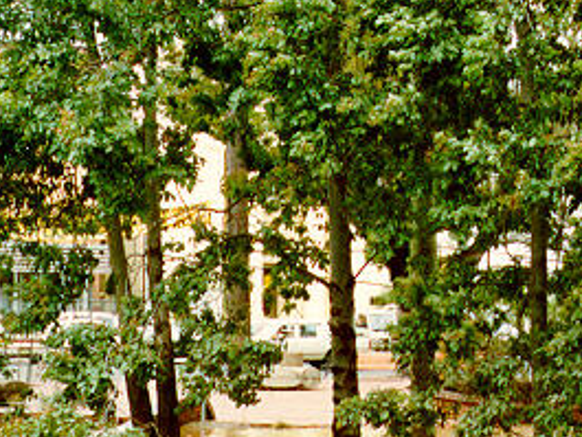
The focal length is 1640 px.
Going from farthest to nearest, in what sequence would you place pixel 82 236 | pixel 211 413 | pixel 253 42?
pixel 211 413
pixel 82 236
pixel 253 42

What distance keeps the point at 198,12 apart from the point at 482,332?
13.1ft

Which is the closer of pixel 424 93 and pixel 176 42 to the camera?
pixel 424 93

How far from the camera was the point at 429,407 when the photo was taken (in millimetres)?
15424

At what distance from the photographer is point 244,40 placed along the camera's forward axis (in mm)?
14717

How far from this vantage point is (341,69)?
15331 millimetres

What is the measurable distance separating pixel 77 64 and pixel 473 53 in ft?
12.5

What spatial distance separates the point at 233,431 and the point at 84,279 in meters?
6.01

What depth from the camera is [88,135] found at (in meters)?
14.6

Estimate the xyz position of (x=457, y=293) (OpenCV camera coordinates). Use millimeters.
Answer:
(1528, 682, 14935)

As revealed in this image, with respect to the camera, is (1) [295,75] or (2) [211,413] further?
(2) [211,413]

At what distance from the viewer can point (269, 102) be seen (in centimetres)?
1492

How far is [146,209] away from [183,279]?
909mm

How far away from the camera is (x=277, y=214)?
18.1 metres

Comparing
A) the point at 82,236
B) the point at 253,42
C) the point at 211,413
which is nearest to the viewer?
the point at 253,42

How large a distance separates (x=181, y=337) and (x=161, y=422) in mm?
1237

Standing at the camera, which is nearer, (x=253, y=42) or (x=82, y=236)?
(x=253, y=42)

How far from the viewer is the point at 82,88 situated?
15.0 metres

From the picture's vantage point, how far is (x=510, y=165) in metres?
14.3

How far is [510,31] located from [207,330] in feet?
13.2

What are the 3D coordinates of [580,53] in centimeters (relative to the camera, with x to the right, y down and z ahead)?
(267, -152, 1512)

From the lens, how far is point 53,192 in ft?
55.7

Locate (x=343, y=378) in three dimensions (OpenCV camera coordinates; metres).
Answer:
(0.52, 1.59, 16.23)
